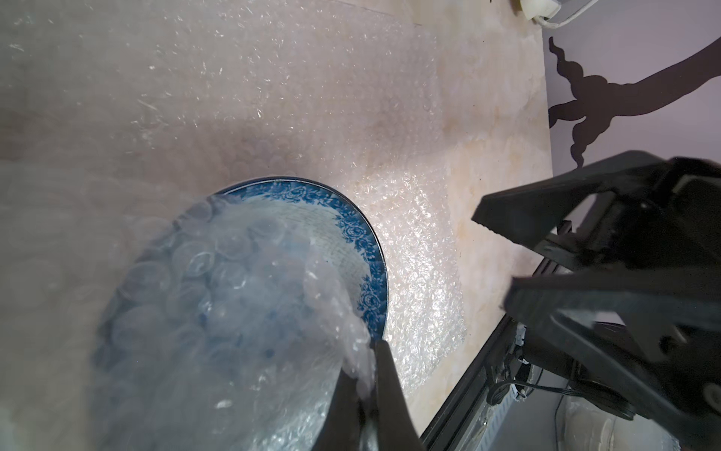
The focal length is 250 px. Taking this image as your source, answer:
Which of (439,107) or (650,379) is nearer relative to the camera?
(650,379)

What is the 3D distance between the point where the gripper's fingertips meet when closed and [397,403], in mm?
32

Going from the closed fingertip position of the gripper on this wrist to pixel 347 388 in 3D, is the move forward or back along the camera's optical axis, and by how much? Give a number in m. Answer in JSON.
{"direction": "back", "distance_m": 0.025}

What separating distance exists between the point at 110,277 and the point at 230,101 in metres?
0.10

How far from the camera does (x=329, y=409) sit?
0.209ft

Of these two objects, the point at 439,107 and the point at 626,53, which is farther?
the point at 626,53

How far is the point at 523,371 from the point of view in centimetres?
36.5

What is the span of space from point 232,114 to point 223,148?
18 millimetres

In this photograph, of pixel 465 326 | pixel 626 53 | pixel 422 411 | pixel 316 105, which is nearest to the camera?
pixel 316 105

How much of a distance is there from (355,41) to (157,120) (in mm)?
141

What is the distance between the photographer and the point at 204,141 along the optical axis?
0.13m

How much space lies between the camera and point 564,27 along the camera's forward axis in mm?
454

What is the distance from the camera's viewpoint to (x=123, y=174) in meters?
0.11

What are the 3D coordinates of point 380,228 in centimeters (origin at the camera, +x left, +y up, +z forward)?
(-1.4, -0.7, 20.7)

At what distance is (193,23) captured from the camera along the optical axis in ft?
0.42

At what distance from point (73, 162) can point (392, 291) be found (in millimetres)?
201

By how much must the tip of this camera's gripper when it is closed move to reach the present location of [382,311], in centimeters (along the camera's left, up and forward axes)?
(-1.0, 0.2, 4.5)

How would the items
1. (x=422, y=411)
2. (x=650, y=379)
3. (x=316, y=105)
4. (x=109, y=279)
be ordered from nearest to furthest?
(x=650, y=379)
(x=109, y=279)
(x=316, y=105)
(x=422, y=411)

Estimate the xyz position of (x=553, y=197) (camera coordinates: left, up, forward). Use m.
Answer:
(-0.095, 0.010, 0.126)

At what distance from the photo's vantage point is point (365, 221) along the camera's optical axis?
0.13m

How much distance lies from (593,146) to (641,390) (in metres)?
0.55

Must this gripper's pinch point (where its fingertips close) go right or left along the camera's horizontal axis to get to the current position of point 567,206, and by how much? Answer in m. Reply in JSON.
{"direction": "right", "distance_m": 0.103}

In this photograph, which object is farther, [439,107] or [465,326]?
[465,326]

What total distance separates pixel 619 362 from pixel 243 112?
19.6 centimetres

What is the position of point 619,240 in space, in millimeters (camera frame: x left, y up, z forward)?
(-134, -11, 132)

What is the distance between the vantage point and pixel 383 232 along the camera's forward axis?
210mm

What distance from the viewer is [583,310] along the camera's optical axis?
0.09 m
